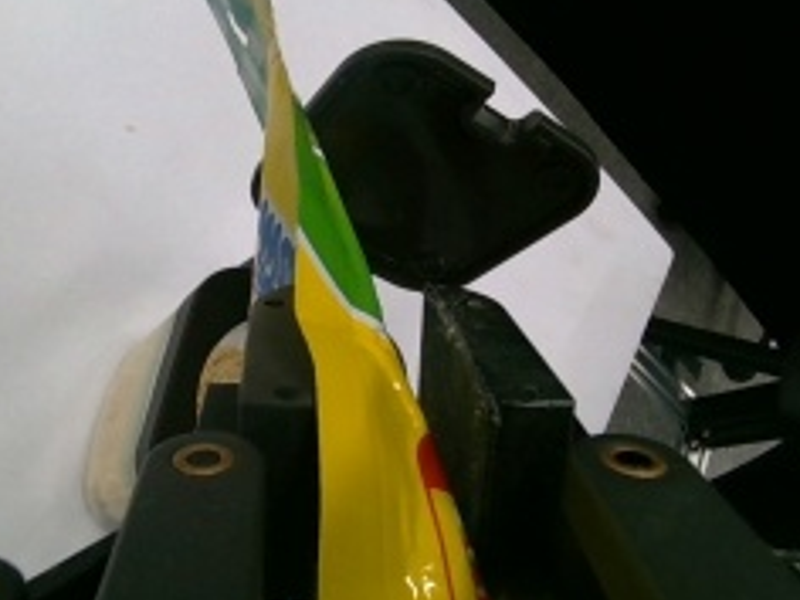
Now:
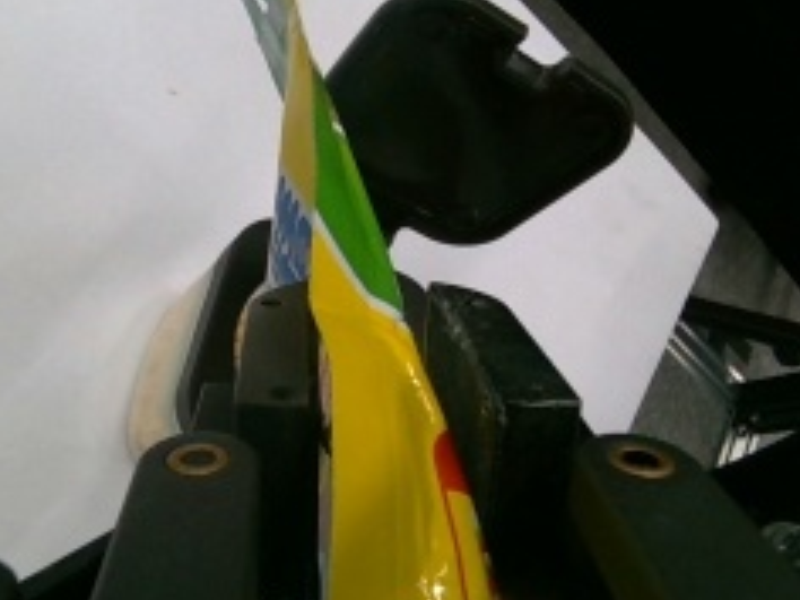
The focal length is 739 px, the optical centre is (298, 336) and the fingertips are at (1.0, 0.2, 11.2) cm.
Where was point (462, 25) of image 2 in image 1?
[429, 79]
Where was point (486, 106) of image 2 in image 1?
[452, 158]
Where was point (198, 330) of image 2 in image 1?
[161, 374]
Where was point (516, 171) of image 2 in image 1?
[483, 221]
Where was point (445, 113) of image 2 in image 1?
[411, 164]
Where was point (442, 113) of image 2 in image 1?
[408, 164]
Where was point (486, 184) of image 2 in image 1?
[452, 233]
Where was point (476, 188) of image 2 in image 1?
[442, 236]
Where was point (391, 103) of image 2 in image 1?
[356, 153]
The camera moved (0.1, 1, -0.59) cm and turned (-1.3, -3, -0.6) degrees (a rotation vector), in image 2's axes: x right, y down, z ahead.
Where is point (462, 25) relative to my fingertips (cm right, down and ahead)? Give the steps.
In image 1: (429, 79)
Lens distortion: small
Corrected for the turn = (429, 79) rotated by (1.3, 3, 0.6) degrees = (473, 59)
Disparity in y = 59 − 25 = 34 px
Pixels from centre = 59 − 336 = -277 px
Depth = (focal length × move down − pixels from centre × move ahead) ÷ disparity = (739 × 1 − (-277) × (-0.59)) ÷ 34 = (739 − 163.43) ÷ 34 = 575.57 ÷ 34 = 16.9 cm
Right of the camera = (x − centre x) × depth ÷ focal length = (462 − 298) × 16.9 ÷ 739 = 3.8 cm
Down from the camera = (y − centre y) × depth ÷ focal length = (25 − 336) × 16.9 ÷ 739 = -7.1 cm
Offset = (right, down, depth) − fingertips = (3.8, -7.1, 16.9) − (1.0, 0.2, 11.2) = (2.8, -7.3, 5.7) cm
Would the fingertips close on that exact spot? no
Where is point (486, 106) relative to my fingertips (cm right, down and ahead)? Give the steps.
In image 1: (452, 158)
Lens distortion: small
Corrected for the turn = (452, 158) rotated by (1.3, 3, 0.6) degrees = (496, 140)
Disparity in y = 140 − 106 = 34 px
Pixels from centre = 140 − 336 = -196 px
Depth = (focal length × move down − pixels from centre × move ahead) ÷ disparity = (739 × 1 − (-196) × (-0.59)) ÷ 34 = (739 − 115.64) ÷ 34 = 623.36 ÷ 34 = 18.3 cm
Right of the camera = (x − centre x) × depth ÷ focal length = (486 − 298) × 18.3 ÷ 739 = 4.7 cm
Down from the camera = (y − centre y) × depth ÷ focal length = (106 − 336) × 18.3 ÷ 739 = -5.7 cm
Offset = (right, down, depth) − fingertips = (4.7, -5.7, 18.3) − (1.0, 0.2, 11.2) = (3.7, -5.9, 7.1) cm
Would the fingertips close on that exact spot? no
